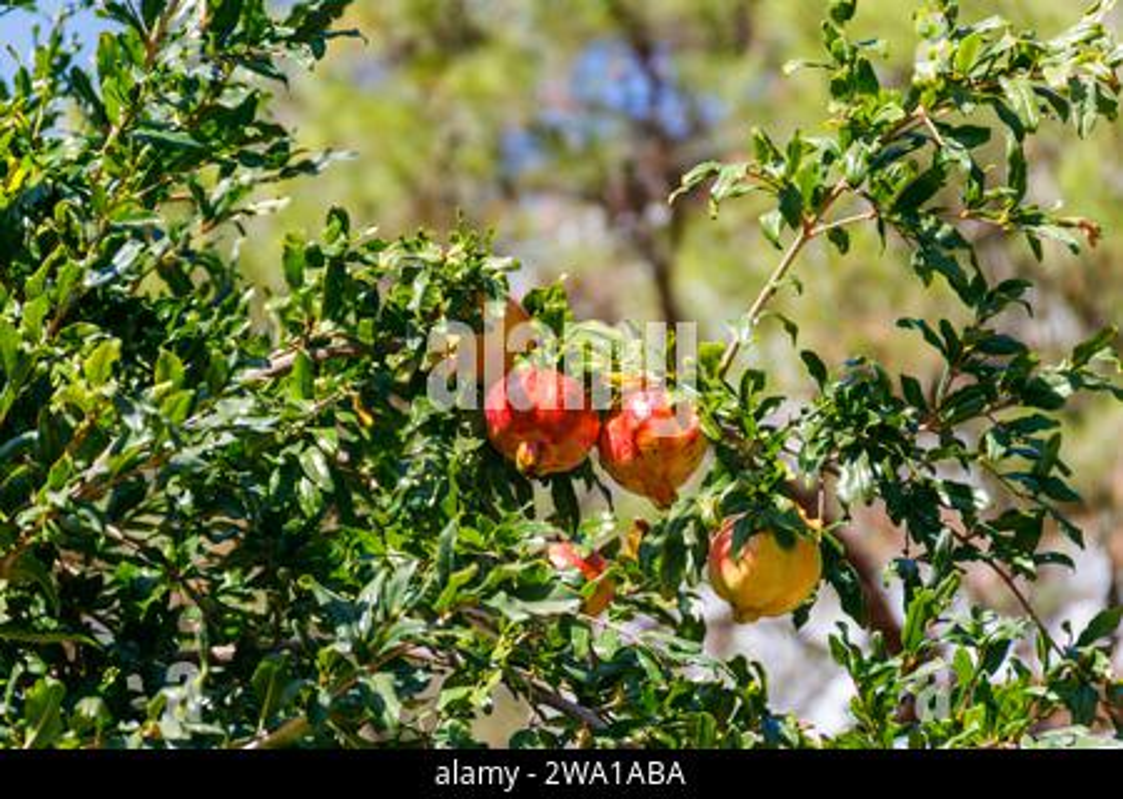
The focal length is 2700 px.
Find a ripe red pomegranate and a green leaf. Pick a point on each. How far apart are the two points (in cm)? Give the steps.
Ripe red pomegranate: at (652, 443), depth ≈ 202.0 cm
Green leaf: at (43, 712), depth ≈ 167.6 cm
Gap in the image plane ≈ 42.2 cm
Depth gap = 202.0 − 167.6 = 34.4 cm
Straight-line distance = √(gap in the image plane² + depth gap²) = √(42.2² + 34.4²) = 54.4 cm
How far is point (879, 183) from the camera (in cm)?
197.1
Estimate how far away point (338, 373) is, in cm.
200.0
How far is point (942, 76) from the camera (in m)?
1.96
